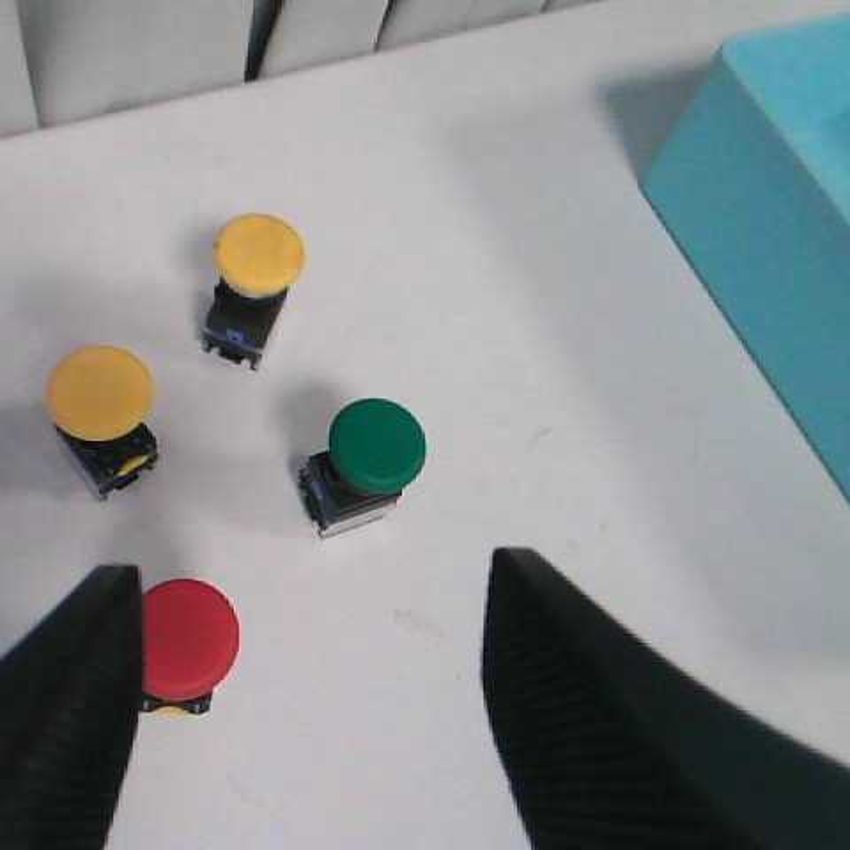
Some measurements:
1. To pick up the yellow cap near <101, 388>, how wide is it across in m? Answer in JSON.
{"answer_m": 0.039}
2. How much is the width of the green-capped button near <378, 443> in m? Answer in JSON.
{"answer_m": 0.038}
3. What's the distance from my viewpoint to the yellow cap near <101, 388> in m? Answer in JSON.
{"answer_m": 0.330}
4. Measure the straight-line distance from the green-capped button near <378, 443> to the round domed red cap near <188, 615>. Report lengths in m. Answer in JSON.
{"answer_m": 0.097}
